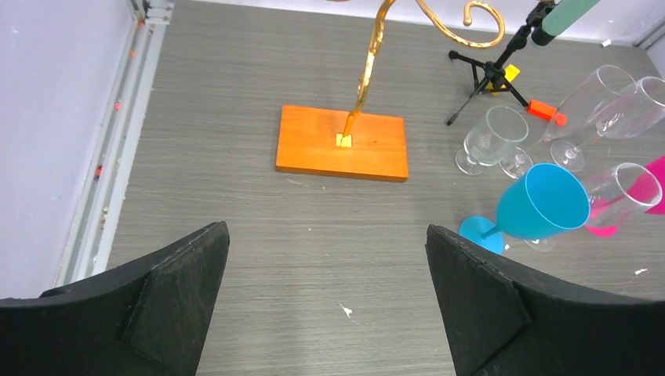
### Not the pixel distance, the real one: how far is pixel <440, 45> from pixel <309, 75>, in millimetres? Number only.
308

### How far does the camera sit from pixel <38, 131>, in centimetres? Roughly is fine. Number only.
43

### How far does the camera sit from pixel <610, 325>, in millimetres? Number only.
52

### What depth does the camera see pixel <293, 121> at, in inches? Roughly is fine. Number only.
22

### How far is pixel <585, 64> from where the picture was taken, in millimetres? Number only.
772

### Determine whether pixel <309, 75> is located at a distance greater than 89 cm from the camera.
no

